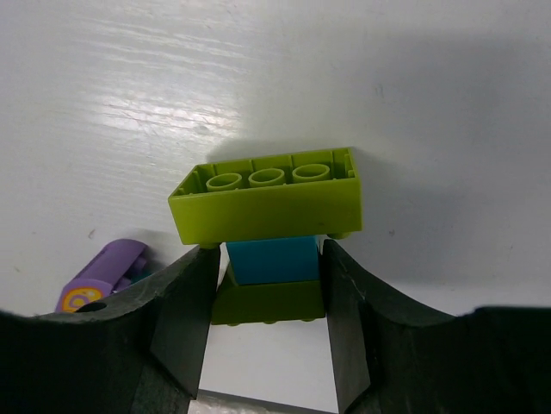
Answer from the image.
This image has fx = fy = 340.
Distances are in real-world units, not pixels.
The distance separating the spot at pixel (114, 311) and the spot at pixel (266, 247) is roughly 63 millimeters.
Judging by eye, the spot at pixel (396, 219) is 149 millimeters from the camera.
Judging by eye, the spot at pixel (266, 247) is 126 millimeters from the camera.
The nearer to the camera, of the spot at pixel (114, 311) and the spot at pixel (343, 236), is the spot at pixel (114, 311).
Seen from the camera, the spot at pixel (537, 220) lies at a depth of 142 millimeters.
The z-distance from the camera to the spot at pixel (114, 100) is 137 millimeters.
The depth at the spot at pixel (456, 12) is 112 millimeters.
